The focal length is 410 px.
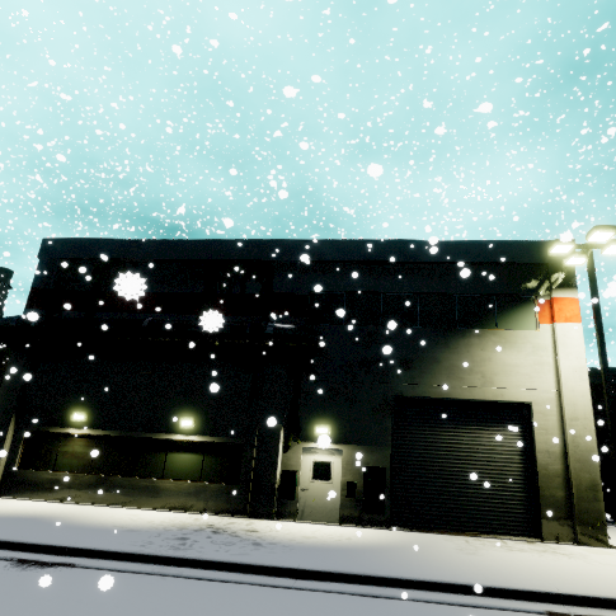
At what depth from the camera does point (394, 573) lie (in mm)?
7681

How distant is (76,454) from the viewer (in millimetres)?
16338

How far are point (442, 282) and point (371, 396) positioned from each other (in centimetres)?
546

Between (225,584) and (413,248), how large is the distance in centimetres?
1330

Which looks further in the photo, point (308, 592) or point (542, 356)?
point (542, 356)

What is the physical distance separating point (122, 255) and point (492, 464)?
57.2ft

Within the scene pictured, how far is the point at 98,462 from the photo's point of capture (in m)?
16.1

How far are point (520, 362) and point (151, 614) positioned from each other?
13.6m

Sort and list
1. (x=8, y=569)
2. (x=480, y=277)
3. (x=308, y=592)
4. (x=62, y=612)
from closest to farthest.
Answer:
1. (x=62, y=612)
2. (x=308, y=592)
3. (x=8, y=569)
4. (x=480, y=277)

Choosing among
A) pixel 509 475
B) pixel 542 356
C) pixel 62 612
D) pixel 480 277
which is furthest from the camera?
pixel 480 277

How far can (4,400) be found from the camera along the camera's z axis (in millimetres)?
17280

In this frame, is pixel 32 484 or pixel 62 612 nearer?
pixel 62 612

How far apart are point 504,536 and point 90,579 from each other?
1221cm

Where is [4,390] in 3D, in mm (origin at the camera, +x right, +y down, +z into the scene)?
(-12361, 3441, 17432)

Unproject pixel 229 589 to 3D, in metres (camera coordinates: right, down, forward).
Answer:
(-1.42, 5.17, 7.29)

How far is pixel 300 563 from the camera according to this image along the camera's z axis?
324 inches

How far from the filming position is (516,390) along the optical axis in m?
14.3

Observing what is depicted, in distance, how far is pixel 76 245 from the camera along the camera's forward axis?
1936 cm

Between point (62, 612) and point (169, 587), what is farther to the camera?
point (169, 587)

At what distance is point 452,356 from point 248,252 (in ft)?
31.2

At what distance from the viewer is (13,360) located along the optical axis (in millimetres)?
17867

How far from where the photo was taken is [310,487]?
14.4m

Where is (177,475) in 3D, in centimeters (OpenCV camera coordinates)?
(-487, 636, 1539)
